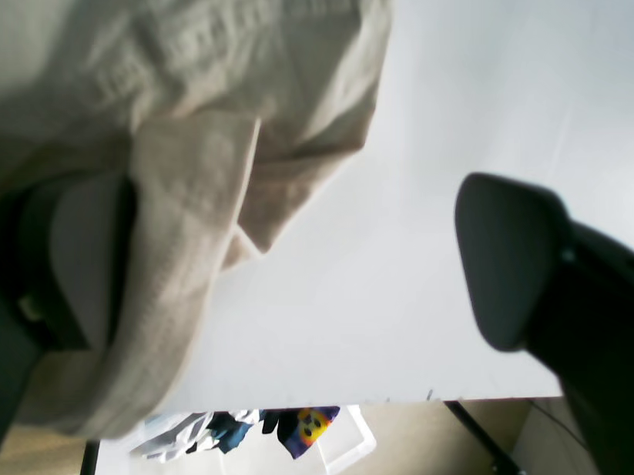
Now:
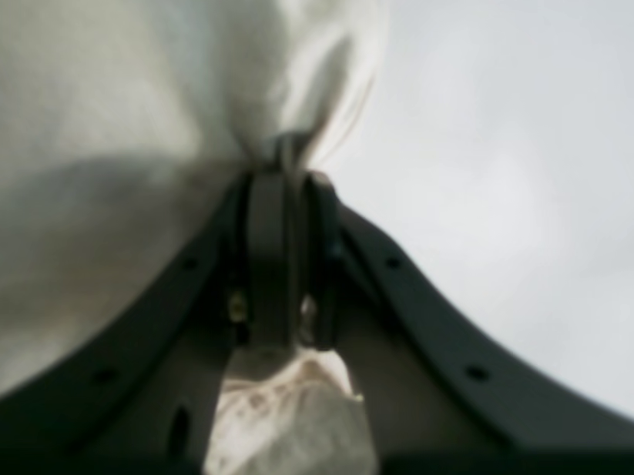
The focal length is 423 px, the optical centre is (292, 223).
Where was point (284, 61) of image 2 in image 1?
out of view
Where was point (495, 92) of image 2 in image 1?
out of view
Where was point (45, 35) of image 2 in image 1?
out of view
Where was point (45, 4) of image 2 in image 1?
out of view
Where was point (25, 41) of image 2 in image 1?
out of view
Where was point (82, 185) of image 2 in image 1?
out of view
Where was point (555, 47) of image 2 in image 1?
out of view
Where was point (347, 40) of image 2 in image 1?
out of view
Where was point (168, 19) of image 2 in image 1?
out of view
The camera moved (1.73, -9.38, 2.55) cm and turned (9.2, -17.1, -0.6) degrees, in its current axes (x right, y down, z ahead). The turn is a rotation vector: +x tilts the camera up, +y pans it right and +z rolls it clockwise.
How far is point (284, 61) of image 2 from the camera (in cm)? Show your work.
Same point in image 1: out of view, so can't triangulate
Depth ~ 10.5 cm
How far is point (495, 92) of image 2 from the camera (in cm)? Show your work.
Same point in image 1: out of view, so can't triangulate
Depth ~ 11.6 cm
